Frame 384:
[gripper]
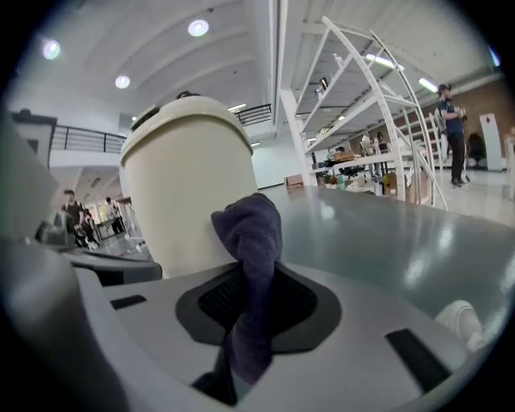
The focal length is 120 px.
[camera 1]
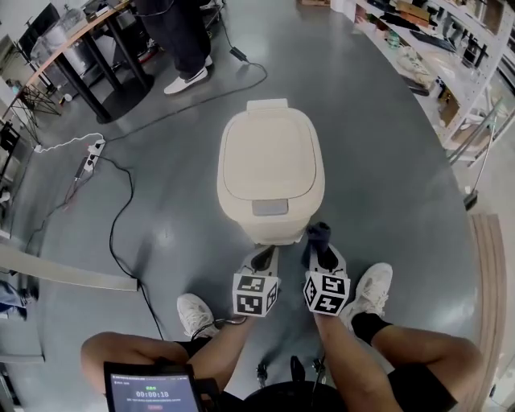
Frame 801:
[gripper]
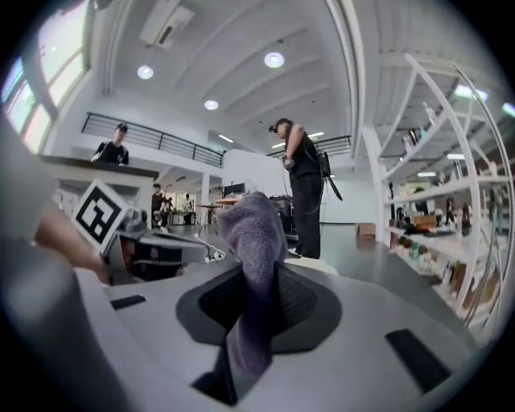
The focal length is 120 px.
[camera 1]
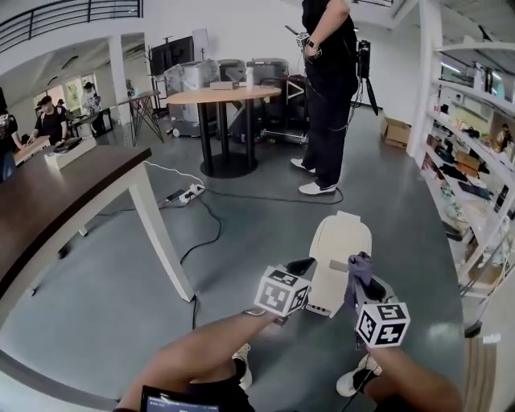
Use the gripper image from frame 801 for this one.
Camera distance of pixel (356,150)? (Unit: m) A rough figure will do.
3.1 metres
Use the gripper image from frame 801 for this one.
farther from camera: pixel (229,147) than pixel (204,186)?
yep
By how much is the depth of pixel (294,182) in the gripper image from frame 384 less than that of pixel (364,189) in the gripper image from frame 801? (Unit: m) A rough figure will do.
1.6 metres
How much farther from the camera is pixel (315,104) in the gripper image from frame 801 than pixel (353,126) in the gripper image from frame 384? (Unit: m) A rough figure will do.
3.5 metres
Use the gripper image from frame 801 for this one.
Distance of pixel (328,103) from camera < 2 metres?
nope
